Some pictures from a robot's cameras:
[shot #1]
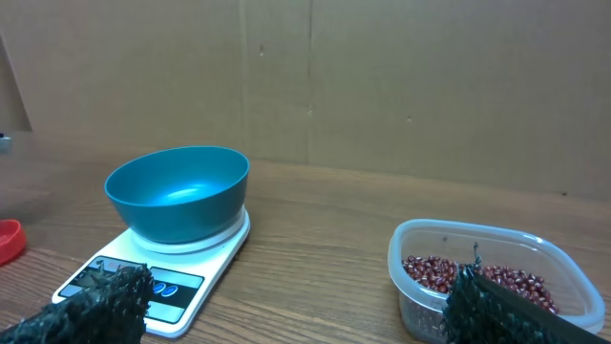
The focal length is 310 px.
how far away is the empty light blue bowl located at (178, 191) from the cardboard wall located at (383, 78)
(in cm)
39.5
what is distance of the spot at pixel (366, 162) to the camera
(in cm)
62.9
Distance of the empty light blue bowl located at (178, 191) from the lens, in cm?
44.8
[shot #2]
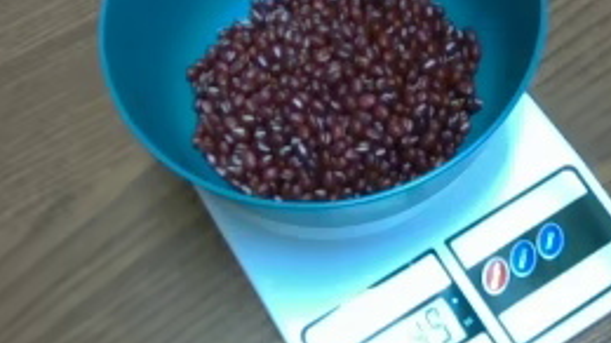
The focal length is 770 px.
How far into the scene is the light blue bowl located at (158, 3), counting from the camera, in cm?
32.7
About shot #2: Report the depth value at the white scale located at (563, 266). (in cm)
31.7
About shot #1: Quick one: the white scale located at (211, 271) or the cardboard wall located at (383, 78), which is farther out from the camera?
cardboard wall
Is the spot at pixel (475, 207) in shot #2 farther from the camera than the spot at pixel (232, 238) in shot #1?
No.
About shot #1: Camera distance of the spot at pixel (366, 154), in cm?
62.3
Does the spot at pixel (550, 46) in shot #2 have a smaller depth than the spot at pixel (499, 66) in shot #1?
Yes.
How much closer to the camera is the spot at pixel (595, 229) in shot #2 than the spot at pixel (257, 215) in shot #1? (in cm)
15.7
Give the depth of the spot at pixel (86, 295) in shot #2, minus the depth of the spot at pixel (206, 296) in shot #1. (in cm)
4.9
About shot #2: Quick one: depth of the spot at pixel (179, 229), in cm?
37.1
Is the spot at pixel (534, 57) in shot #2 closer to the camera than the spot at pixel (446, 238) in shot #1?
Yes.
